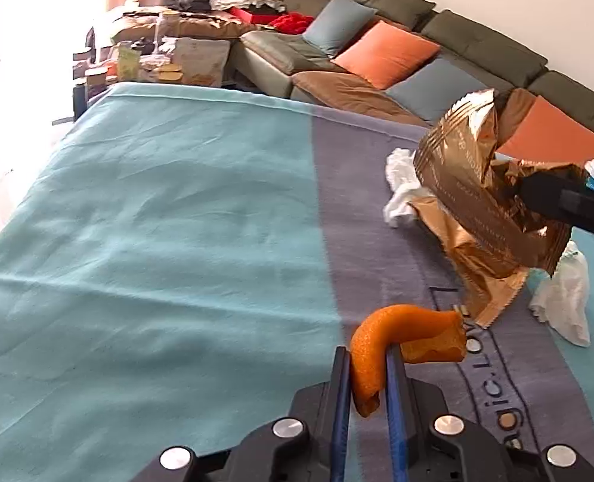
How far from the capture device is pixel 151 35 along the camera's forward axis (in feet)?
5.29

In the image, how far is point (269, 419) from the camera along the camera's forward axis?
130 millimetres

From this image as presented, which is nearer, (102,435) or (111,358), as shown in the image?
(102,435)

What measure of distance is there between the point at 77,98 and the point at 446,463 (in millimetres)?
1135

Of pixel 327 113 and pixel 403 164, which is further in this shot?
pixel 327 113

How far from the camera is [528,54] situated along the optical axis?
122.7 cm

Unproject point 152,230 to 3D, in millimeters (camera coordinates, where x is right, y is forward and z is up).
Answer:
(-80, 190, 6)

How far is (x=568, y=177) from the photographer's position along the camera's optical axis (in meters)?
0.12

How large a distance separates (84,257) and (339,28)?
2.02 m

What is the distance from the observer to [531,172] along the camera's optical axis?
12.3 centimetres

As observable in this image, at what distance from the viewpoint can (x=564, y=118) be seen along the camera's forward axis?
105.4cm

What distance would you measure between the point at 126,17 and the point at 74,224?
2360mm

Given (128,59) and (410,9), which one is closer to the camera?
(128,59)

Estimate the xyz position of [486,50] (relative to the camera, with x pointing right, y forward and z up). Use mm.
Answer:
(819, 1344, 900)

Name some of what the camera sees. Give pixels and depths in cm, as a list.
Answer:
- curled orange peel (402, 341): 11.1 cm

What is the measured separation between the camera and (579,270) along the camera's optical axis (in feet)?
0.70

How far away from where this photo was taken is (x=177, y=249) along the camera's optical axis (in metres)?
0.18

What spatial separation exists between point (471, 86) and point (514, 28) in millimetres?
518
